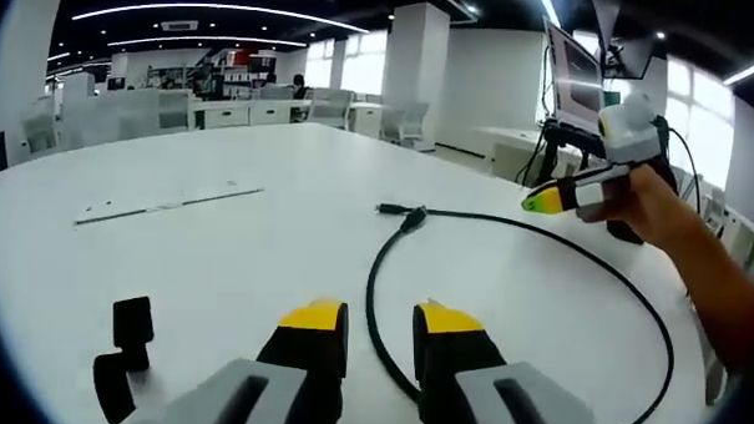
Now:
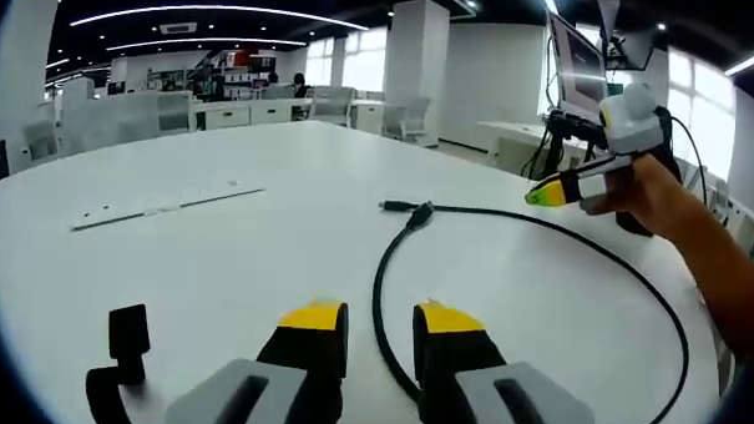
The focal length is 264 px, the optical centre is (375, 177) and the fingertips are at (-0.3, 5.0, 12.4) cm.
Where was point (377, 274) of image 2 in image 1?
[371, 274]
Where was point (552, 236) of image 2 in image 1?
[545, 242]
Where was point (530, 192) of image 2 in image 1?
[526, 199]
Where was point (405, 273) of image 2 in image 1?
[399, 274]
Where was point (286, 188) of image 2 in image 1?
[284, 189]
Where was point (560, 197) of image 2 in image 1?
[556, 204]
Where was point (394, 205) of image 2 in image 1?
[389, 208]
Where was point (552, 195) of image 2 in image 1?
[549, 202]
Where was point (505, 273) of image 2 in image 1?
[497, 277]
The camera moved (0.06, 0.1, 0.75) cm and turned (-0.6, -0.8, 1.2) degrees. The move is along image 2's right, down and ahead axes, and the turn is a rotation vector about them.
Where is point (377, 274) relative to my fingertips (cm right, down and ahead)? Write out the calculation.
Match in image 1: (371, 274)
Lens distortion: small
With the camera's turn undone = (371, 274) rotated by (0.6, 0.8, -1.2) degrees = (377, 271)
Shift in y = 271 - 274 = -3 px, too small to triangulate
Depth by eye ~ 19.4 cm
Right of the camera ~ 0.2 cm
Down from the camera ~ 7.4 cm
Offset = (right, down, depth) - fingertips = (0.2, 7.4, 19.4) - (-0.3, 5.0, 12.4) = (0.5, 2.4, 7.0) cm
If I closed now, would that point be between the fingertips? no
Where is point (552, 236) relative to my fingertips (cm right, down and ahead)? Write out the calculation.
Match in image 1: (545, 242)
Lens distortion: too large to triangulate
Depth by eye ~ 26.9 cm
Right of the camera ~ 22.2 cm
Down from the camera ~ 7.3 cm
Offset = (right, down, depth) - fingertips = (22.2, 7.3, 26.9) - (-0.3, 5.0, 12.4) = (22.5, 2.3, 14.5) cm
If I closed now, would that point be between the fingertips? no
